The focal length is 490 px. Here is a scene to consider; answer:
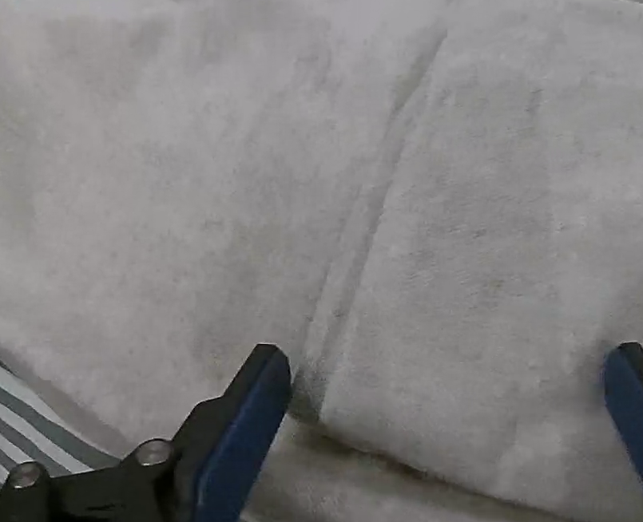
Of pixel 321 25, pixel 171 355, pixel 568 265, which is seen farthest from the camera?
pixel 321 25

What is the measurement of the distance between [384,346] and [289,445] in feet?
0.13

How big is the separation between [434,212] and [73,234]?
5.73 inches

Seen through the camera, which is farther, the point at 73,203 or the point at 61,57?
the point at 61,57

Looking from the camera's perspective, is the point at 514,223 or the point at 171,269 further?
the point at 171,269

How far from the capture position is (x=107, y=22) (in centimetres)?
24.7

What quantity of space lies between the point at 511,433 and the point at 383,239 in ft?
0.21

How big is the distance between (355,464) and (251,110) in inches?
5.10

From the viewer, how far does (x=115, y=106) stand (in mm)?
212

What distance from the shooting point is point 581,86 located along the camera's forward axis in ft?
0.45

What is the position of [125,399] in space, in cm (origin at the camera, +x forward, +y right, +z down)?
(14.4, -6.5, 4.4)

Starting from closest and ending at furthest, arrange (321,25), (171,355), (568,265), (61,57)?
(568,265)
(171,355)
(321,25)
(61,57)

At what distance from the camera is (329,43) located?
182mm

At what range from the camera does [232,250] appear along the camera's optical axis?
158 mm

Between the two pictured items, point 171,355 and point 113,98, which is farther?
point 113,98

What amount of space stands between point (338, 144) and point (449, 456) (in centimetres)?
10.3

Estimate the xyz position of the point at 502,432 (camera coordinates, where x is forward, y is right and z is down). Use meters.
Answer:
(0.112, 0.043, 0.044)

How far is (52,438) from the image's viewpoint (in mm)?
165

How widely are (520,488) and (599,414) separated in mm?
28

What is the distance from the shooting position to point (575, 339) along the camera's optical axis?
11.3 cm

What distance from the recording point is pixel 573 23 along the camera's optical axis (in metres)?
0.15

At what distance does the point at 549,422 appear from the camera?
0.11m

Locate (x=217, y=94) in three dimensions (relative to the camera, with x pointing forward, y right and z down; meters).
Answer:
(0.191, -0.045, -0.066)
